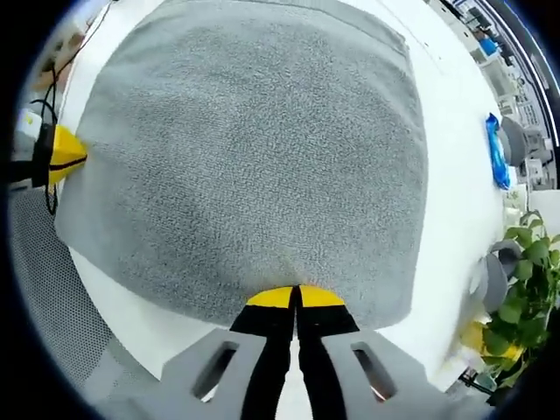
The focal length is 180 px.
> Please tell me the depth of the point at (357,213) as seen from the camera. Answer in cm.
12.6
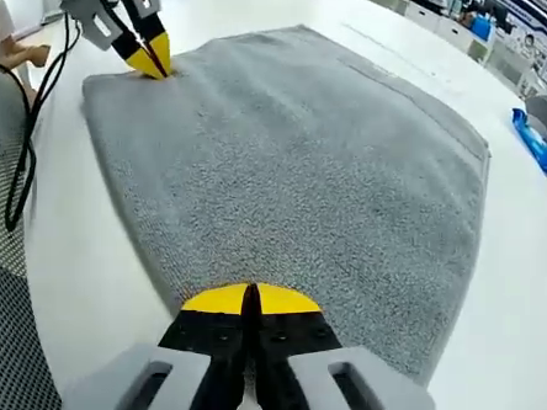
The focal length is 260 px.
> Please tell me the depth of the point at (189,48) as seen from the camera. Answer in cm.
26.7
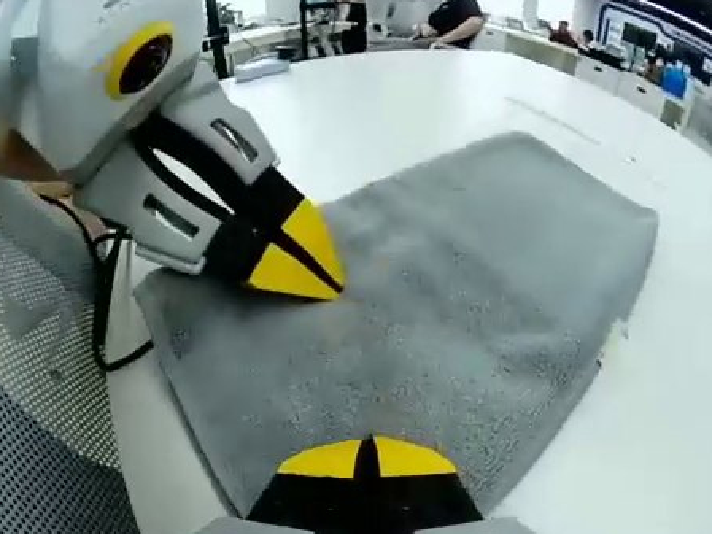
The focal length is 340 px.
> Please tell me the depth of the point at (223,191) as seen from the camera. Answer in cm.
14.9
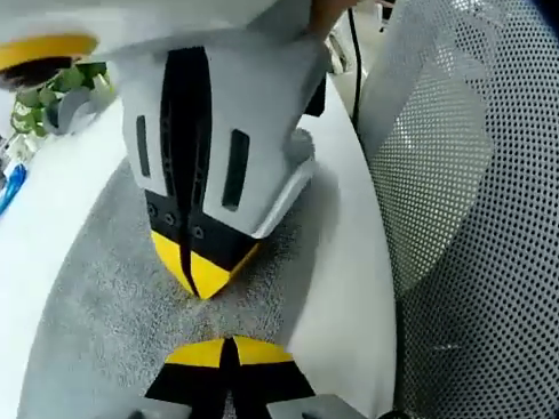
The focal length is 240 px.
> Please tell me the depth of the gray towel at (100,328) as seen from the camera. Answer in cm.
11.8
